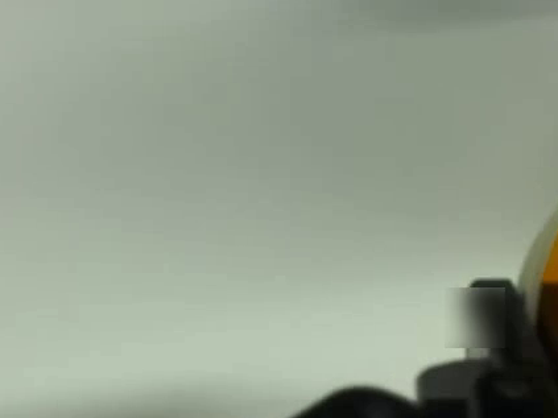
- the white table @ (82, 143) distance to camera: 298 mm
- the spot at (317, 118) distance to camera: 282 mm
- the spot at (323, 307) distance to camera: 285 mm
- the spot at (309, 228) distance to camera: 284 mm
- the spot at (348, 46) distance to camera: 279 mm
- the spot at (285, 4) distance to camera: 282 mm
